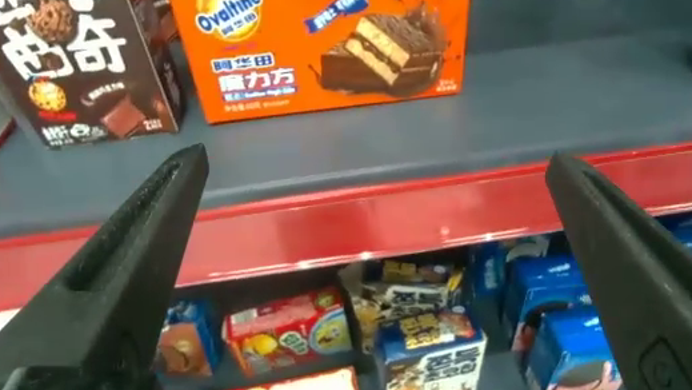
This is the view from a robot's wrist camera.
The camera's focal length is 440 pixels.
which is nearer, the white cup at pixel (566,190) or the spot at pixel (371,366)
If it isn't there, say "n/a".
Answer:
n/a
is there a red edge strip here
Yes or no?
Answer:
yes
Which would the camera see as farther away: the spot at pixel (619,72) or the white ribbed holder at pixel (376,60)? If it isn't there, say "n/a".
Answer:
n/a
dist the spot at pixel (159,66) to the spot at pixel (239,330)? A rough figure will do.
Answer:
379 mm
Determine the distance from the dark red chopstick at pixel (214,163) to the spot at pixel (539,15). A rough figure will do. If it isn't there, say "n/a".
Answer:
n/a
